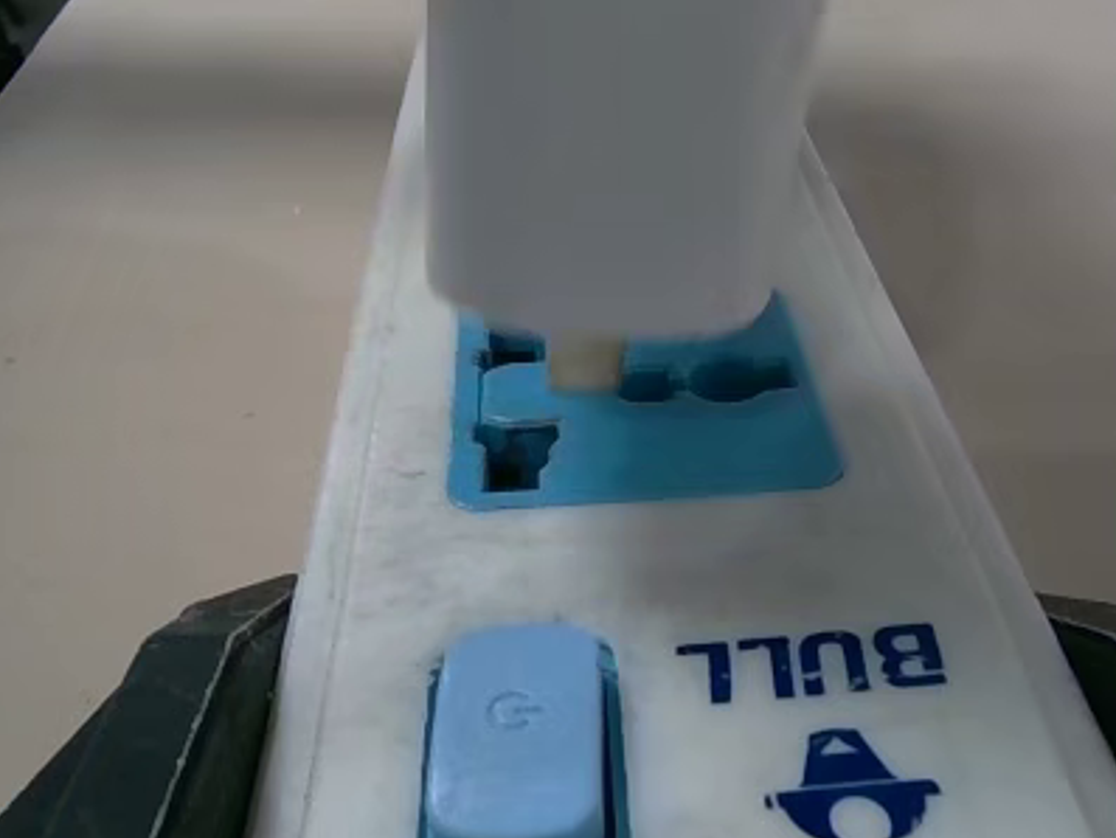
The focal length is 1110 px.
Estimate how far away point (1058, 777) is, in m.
0.065
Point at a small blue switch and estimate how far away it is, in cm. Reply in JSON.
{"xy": [513, 783], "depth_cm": 6.4}
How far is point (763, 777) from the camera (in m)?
0.066
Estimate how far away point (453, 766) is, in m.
0.065
